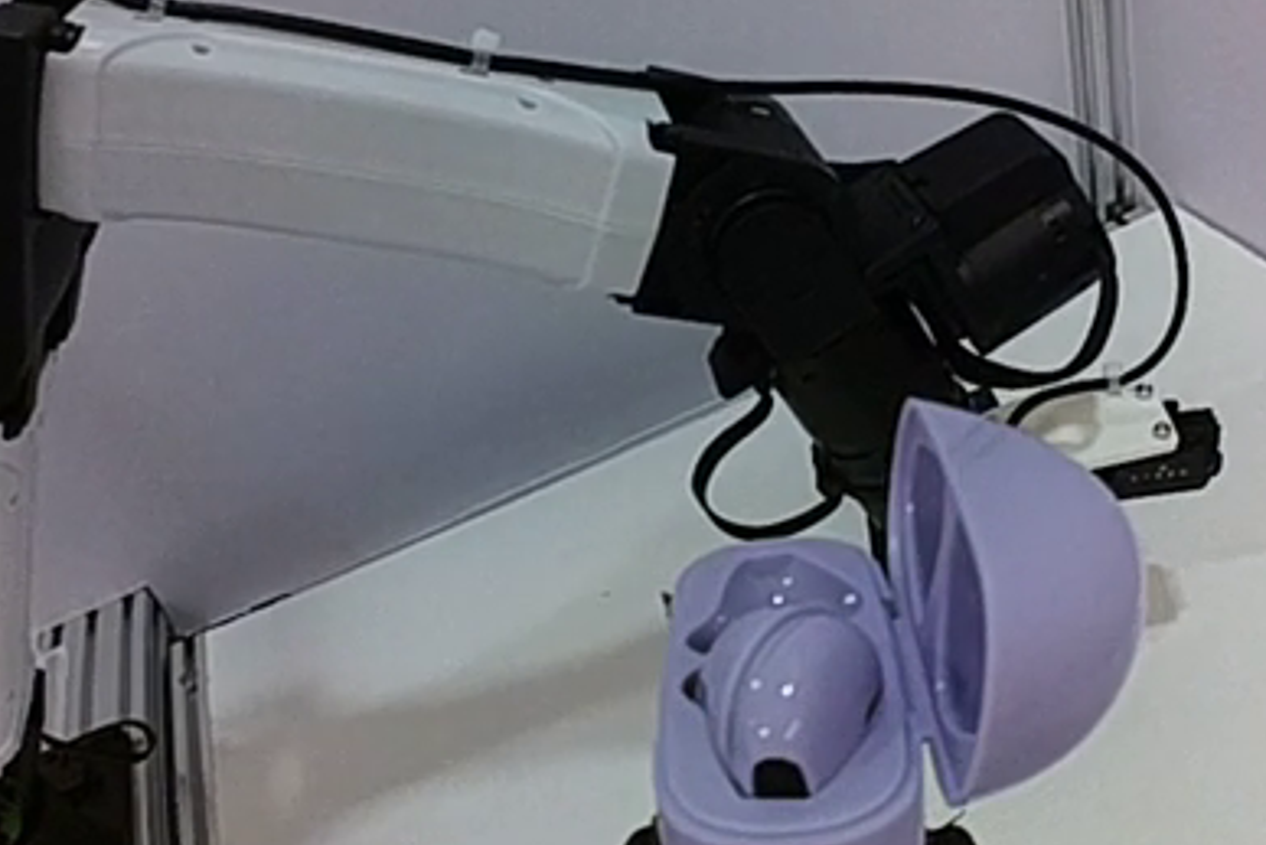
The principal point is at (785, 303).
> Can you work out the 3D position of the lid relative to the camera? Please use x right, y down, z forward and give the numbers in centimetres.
(1.8, 2.1, 8.5)
